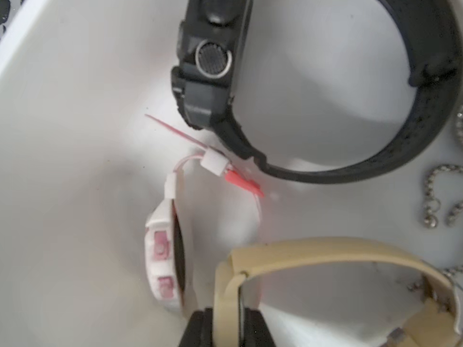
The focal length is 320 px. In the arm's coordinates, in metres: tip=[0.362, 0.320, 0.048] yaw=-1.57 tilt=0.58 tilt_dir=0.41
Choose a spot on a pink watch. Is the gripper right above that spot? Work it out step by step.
Pink watch: pixel (163, 250)
Spot straight below the gripper: (231, 325)
Error right in the picture ≈ -0.021 m
Error up in the picture ≈ 0.020 m
Picture right, in the arm's axes = (cos(yaw), sin(yaw)) = (cos(-1.57), sin(-1.57)) = (0.001, -1.000)
Picture up, in the arm's axes = (-sin(yaw), cos(yaw)) = (1.000, 0.001)
Move = error right * picture right + error up * picture up = -0.021 * (0.001, -1.000) + 0.020 * (1.000, 0.001) = (0.020, 0.021) m
Target = tip + move = (0.362, 0.320) + (0.020, 0.021) = (0.382, 0.341) m
Distance to move = sqrt(0.020^2 + 0.021^2) = 0.029 m
Lined up (within 0.02 m)? 0.029 >= 0.02, so no
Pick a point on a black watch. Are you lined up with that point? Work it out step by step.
Black watch: pixel (427, 18)
Spot straight below the gripper: (231, 325)
Error right in the picture ≈ 0.059 m
Error up in the picture ≈ 0.087 m
Picture right, in the arm's axes = (cos(yaw), sin(yaw)) = (cos(-1.57), sin(-1.57)) = (0.001, -1.000)
Picture up, in the arm's axes = (-sin(yaw), cos(yaw)) = (1.000, 0.001)
Move = error right * picture right + error up * picture up = 0.059 * (0.001, -1.000) + 0.087 * (1.000, 0.001) = (0.087, -0.059) m
Target = tip + move = (0.362, 0.320) + (0.087, -0.059) = (0.449, 0.261) m
Distance to move = sqrt(0.087^2 + (-0.059)^2) = 0.105 m
Lined up (within 0.02 m)? 0.105 >= 0.02, so no
